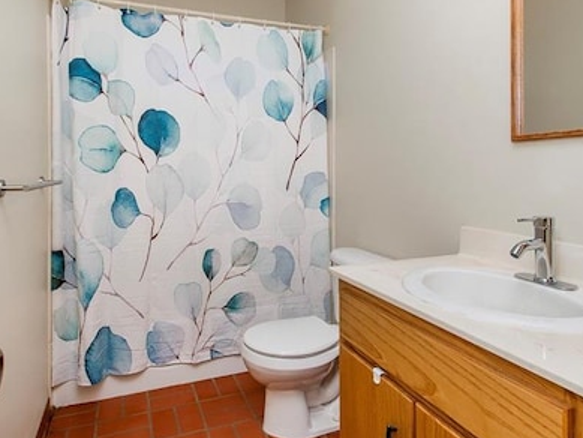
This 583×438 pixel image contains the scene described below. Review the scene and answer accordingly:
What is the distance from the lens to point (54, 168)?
1.91 m

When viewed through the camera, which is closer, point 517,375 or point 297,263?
point 517,375

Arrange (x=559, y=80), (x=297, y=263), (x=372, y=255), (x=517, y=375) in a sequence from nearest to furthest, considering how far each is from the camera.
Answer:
(x=517, y=375) < (x=559, y=80) < (x=372, y=255) < (x=297, y=263)

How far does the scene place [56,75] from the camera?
189 cm

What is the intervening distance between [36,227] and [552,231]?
5.93ft

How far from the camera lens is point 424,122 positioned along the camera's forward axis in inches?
65.2

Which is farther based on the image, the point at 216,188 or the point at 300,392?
the point at 216,188

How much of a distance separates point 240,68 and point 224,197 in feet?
2.28

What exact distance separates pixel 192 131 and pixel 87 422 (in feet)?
4.74

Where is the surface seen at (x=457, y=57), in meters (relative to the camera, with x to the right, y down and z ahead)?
(0.59, -0.58, 1.49)

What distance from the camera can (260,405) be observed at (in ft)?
6.74

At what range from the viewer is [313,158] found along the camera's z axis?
2.38 m

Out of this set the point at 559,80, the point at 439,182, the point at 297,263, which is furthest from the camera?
the point at 297,263

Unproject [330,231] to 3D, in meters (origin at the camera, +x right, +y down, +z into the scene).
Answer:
(0.22, 0.07, 2.45)

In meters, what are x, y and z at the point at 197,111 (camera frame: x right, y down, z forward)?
(-0.49, -0.56, 2.15)

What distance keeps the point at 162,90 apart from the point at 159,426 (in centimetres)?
157

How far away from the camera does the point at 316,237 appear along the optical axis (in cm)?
242

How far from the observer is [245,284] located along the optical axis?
7.63 feet

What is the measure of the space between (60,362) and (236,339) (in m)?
0.85

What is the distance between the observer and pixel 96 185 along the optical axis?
1.99m

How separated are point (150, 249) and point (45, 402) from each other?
0.80 meters

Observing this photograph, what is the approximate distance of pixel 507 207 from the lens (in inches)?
53.6

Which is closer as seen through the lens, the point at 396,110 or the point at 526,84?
the point at 526,84
